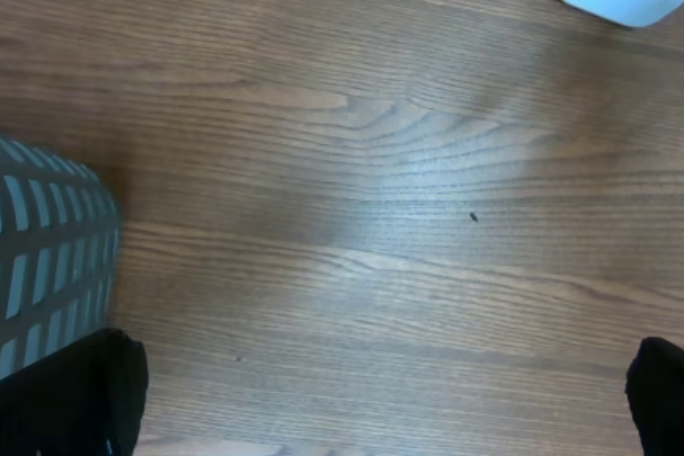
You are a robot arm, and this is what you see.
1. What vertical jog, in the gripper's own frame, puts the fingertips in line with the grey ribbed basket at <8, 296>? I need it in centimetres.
6 cm down.
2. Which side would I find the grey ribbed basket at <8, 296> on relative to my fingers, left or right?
Left.
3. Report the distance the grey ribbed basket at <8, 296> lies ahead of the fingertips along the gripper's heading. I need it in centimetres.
9 cm.
